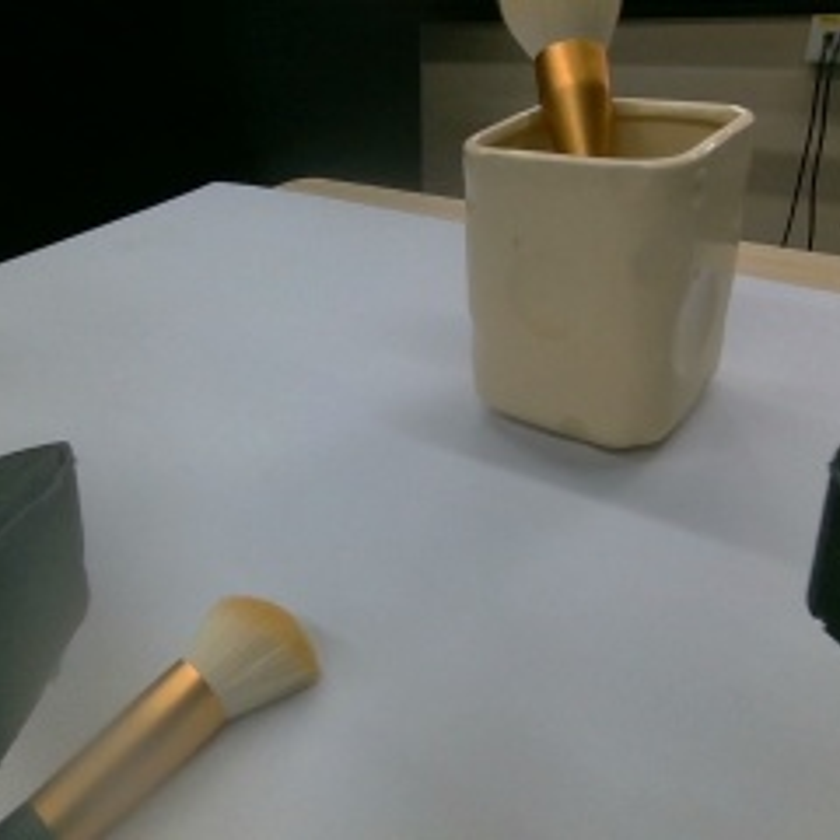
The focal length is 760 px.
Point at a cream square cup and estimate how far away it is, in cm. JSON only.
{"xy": [603, 236], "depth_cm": 23.7}
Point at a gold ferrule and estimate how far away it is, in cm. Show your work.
Location: (169, 722)
Opposite edges: (105, 731), (155, 786)
Apparent size = sqrt((155 - 105)^2 + (786 - 731)^2) = 74 px
Real size: about 1.8 cm
Distance from the camera = focal length * real size / apparent size = 760 * 1.8 / 74 = 18.5 cm
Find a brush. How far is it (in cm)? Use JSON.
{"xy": [246, 666], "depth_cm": 19.7}
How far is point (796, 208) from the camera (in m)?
1.354
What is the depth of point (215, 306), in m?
0.441
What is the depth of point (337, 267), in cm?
47.2
